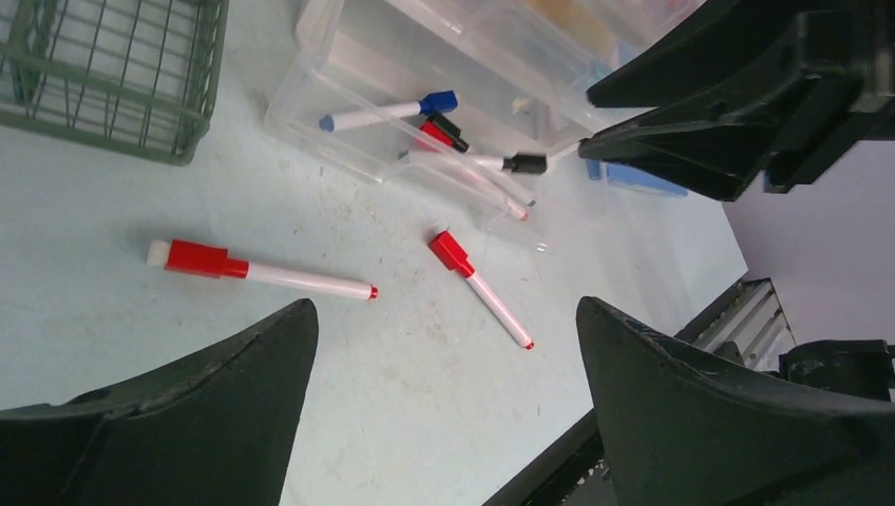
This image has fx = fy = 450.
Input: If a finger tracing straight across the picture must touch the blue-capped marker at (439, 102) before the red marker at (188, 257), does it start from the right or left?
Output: right
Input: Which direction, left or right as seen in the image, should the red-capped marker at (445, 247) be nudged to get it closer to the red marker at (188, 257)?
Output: left
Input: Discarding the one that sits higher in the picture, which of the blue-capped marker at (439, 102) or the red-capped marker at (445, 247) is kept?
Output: the red-capped marker
